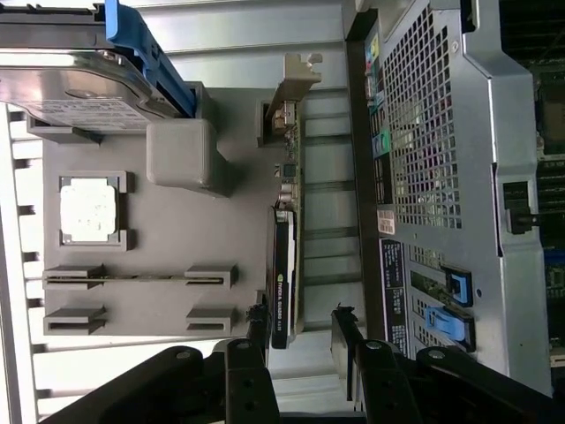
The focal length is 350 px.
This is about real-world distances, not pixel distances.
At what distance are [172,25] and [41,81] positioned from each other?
0.547 ft

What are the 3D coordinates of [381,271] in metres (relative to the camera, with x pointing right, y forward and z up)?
(0.082, 0.283, -0.045)

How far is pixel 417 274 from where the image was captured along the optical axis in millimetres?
263

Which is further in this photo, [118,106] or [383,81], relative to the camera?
[383,81]

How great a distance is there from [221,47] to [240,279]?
0.20 metres

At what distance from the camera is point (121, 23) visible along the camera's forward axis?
5.18 inches

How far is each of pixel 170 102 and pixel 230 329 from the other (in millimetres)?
174

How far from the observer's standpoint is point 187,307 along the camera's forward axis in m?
0.29

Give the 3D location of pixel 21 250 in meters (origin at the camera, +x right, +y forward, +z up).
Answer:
(-0.224, 0.297, -0.029)

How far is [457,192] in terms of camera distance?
0.16 meters

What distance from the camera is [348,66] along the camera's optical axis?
27.9 cm

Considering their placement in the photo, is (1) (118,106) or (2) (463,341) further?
(1) (118,106)

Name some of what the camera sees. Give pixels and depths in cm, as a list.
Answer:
- grey holder tray [160, 309]: 29.1 cm
- gpu [284, 256]: 21.7 cm

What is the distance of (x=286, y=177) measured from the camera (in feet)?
0.74

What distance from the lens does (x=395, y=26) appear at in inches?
8.42

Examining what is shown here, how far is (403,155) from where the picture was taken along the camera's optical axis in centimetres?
21.9

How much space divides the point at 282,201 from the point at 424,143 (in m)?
0.09

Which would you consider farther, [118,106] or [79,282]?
[79,282]
